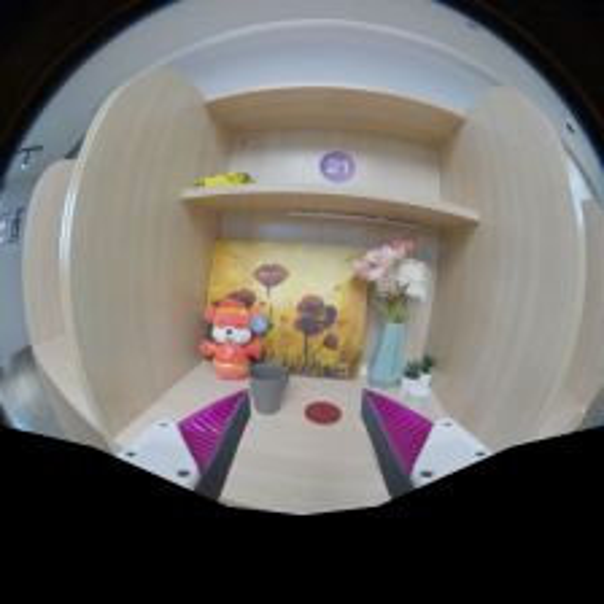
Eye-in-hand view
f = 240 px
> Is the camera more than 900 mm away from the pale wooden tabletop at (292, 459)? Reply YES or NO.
NO
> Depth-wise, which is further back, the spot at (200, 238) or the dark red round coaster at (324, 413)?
The spot at (200, 238)
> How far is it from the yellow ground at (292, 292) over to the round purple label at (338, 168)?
Approx. 430 mm
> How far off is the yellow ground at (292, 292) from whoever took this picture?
Approx. 701 mm
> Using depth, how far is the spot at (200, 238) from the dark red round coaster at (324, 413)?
Approx. 595 mm
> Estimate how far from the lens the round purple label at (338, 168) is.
Approx. 673 mm
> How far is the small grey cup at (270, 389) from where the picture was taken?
Approx. 477 mm
